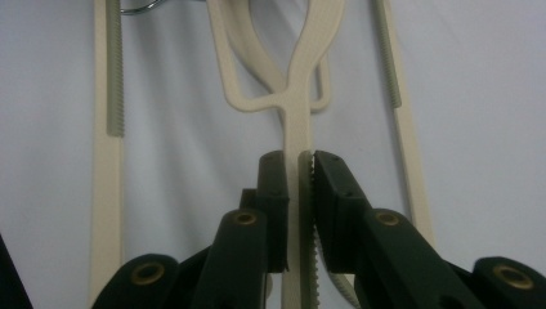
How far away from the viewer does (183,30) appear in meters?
0.18

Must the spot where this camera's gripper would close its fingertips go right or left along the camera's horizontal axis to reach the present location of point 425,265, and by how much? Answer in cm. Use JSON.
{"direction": "right", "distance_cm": 2.1}

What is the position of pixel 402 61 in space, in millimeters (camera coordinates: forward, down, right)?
(210, -70, 98)

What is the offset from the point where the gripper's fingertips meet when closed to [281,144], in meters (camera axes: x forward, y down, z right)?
(0.064, -0.013, -0.003)

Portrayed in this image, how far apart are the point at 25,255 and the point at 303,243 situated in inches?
5.60

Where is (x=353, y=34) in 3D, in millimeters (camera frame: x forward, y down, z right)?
(206, -89, 60)

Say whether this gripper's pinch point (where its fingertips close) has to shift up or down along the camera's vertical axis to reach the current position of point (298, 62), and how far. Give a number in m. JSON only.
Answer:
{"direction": "up", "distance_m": 0.042}

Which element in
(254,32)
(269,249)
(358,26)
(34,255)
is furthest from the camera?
(358,26)

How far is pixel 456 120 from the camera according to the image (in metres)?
0.21

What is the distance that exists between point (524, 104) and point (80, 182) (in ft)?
1.04

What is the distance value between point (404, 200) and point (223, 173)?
0.392ft

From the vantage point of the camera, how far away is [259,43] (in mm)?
187

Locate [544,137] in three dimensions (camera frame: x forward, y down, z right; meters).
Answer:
(0.218, -0.014, 0.213)

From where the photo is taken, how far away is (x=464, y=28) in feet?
0.75

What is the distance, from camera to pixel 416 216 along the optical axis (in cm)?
18.1

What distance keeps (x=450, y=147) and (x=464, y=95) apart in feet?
0.15

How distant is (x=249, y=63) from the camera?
0.18 meters

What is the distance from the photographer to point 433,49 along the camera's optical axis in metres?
0.22

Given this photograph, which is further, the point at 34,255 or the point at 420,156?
the point at 420,156

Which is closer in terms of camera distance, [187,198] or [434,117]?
[187,198]

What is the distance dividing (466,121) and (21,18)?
0.30m

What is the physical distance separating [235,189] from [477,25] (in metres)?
0.24

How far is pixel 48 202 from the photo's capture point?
14.4 cm

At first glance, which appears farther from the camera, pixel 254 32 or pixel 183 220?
pixel 254 32

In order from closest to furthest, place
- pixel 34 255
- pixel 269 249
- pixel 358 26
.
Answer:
pixel 269 249, pixel 34 255, pixel 358 26

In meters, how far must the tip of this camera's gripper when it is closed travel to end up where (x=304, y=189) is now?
0.02

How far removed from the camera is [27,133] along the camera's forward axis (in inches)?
5.88
